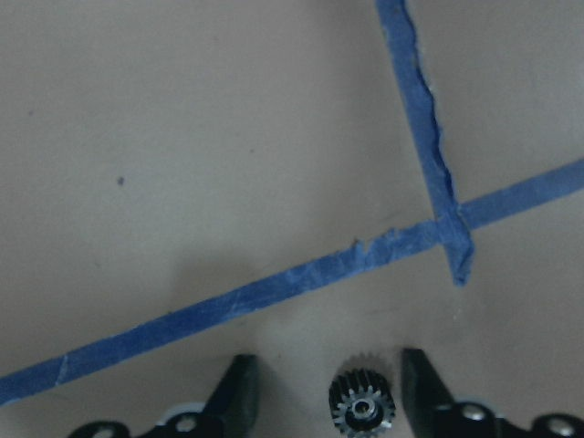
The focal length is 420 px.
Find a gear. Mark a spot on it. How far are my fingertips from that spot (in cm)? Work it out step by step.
Where the fingertips would meet: at (327, 372), depth ≈ 16.0 cm
Gear: at (359, 397), depth ≈ 14.3 cm
Ahead = object depth - fingertip depth = 14.3 - 16.0 = -1.7 cm
Right of the fingertips ≈ 1.0 cm
Down from the fingertips ≈ 0.2 cm
Distance = √(ahead² + right² + down²) = √((-1.7)² + 1.0² + 0.2²) = 2.0 cm
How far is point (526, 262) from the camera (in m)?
0.15
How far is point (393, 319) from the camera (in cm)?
14.7
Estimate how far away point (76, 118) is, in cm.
12.5
